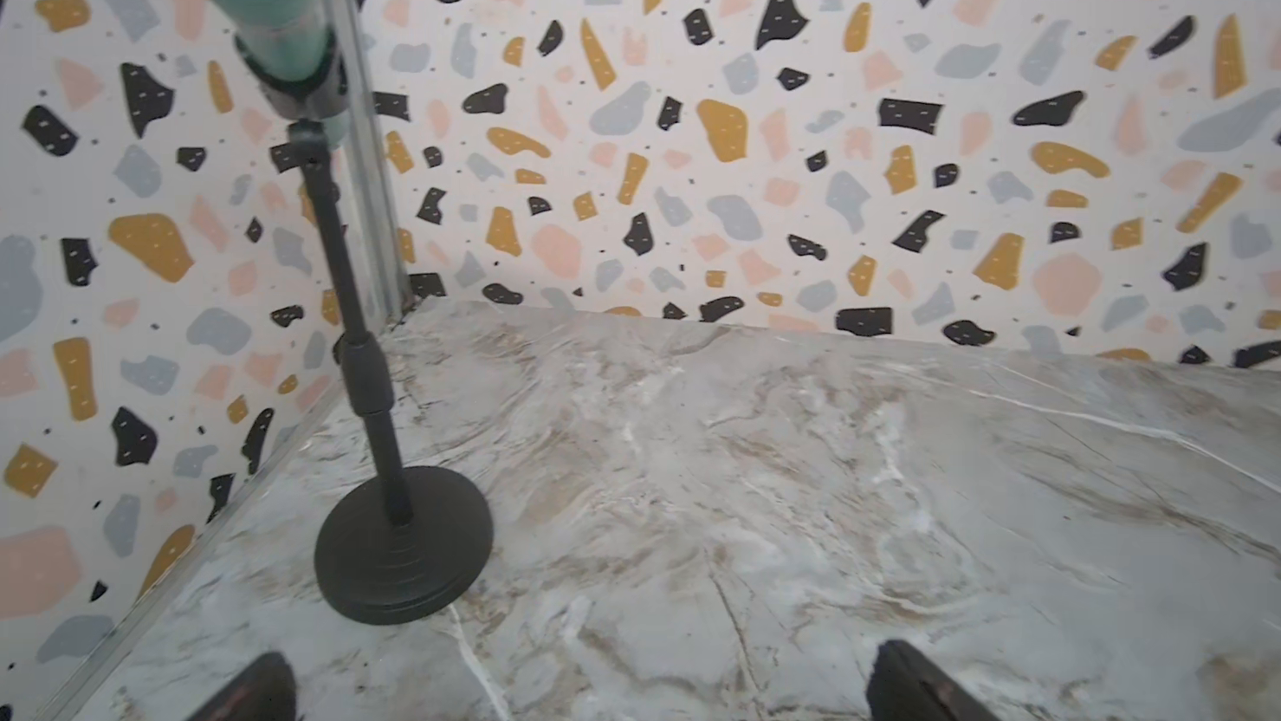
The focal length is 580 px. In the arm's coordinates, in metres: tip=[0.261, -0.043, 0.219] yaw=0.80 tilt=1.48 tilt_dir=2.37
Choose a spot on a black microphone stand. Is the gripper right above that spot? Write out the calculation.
Black microphone stand: at (403, 544)
Where the gripper would land: below the image
Offset right in the image ≈ -0.107 m
Offset up in the image ≈ 0.202 m
Image right, in the arm's axes = (cos(yaw), sin(yaw)) = (cos(0.80), sin(0.80)) = (0.697, 0.717)
Image up, in the arm's axes = (-sin(yaw), cos(yaw)) = (-0.717, 0.697)
Move = offset right × image right + offset up × image up = -0.107 × (0.697, 0.717) + 0.202 × (-0.717, 0.697) = (-0.219, 0.064) m
Target = tip + move = (0.261, -0.043) + (-0.219, 0.064) = (0.042, 0.021) m
Length of the move = √((-0.219)² + 0.064²) = 0.228 m
Lined up (within 0.02 m)? 0.228 ≥ 0.02, so no
